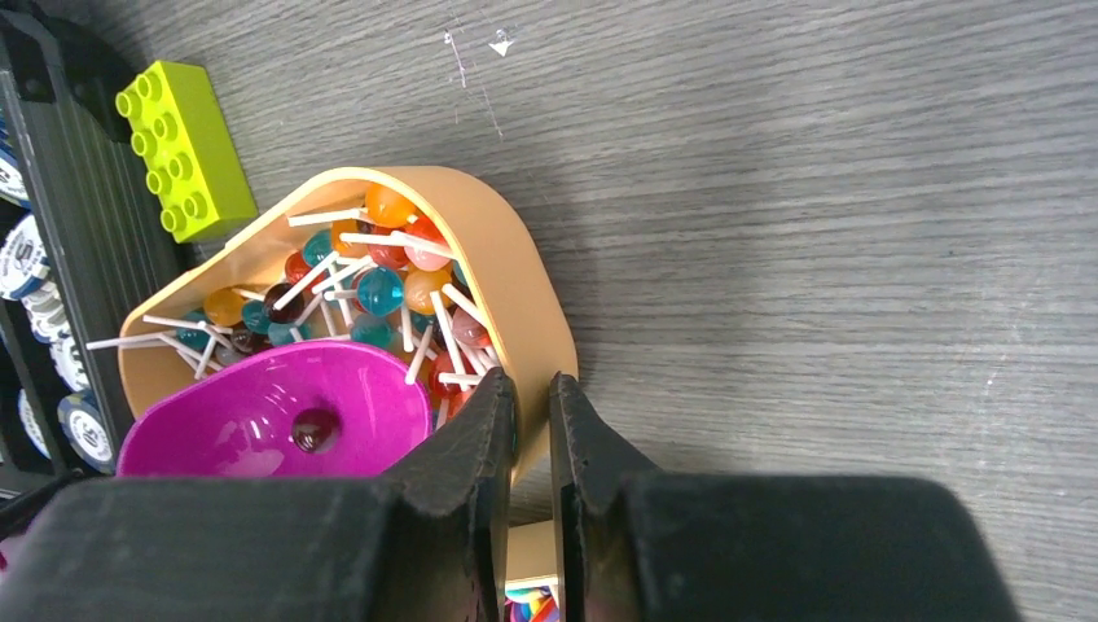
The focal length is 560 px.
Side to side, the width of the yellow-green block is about 0.035 meters.
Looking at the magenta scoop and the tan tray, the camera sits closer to the tan tray.
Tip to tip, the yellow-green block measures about 0.068 meters.
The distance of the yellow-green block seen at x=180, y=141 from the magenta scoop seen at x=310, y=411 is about 0.119 meters.
